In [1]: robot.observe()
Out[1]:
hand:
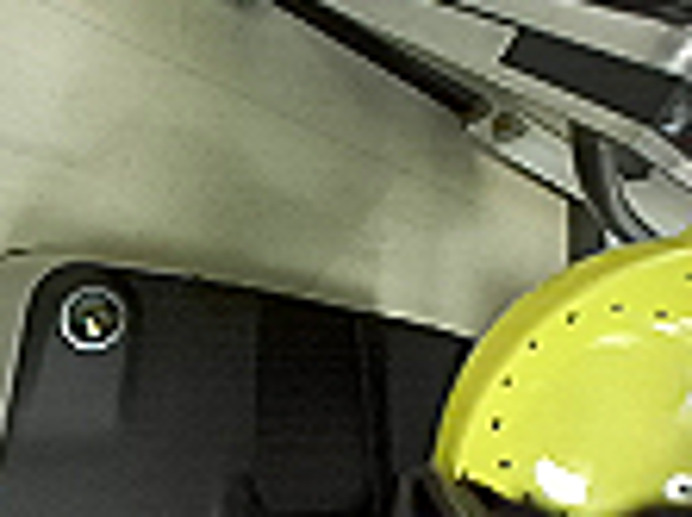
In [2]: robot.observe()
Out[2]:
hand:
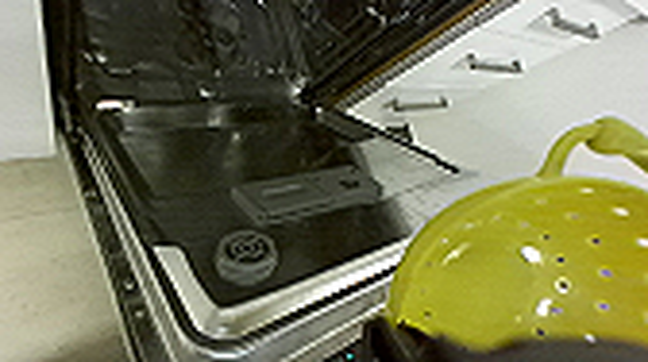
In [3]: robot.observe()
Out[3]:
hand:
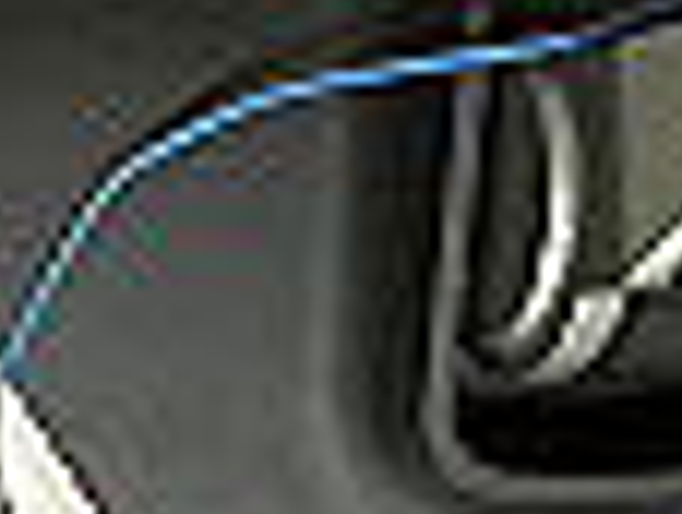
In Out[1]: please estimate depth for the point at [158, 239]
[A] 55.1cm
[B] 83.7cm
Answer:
[B] 83.7cm
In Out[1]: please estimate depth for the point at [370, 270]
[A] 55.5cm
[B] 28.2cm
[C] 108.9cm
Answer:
[C] 108.9cm
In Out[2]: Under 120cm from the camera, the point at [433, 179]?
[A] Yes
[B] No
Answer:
[A] Yes
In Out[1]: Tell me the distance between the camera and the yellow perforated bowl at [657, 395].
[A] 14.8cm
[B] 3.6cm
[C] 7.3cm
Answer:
[A] 14.8cm
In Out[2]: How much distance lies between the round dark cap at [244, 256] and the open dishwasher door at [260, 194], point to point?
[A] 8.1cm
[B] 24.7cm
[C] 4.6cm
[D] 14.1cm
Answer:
[D] 14.1cm
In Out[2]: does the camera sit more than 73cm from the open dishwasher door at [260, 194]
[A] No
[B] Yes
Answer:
[A] No
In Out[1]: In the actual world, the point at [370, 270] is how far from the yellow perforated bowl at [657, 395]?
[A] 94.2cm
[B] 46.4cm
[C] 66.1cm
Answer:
[A] 94.2cm
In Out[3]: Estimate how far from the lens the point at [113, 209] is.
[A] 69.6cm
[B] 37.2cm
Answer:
[B] 37.2cm
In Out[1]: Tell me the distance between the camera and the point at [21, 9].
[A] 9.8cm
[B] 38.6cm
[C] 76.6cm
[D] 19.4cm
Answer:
[C] 76.6cm
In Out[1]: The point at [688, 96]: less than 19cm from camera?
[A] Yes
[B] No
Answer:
[B] No
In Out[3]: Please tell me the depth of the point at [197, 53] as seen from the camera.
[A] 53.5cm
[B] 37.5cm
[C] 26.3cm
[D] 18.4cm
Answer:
[B] 37.5cm
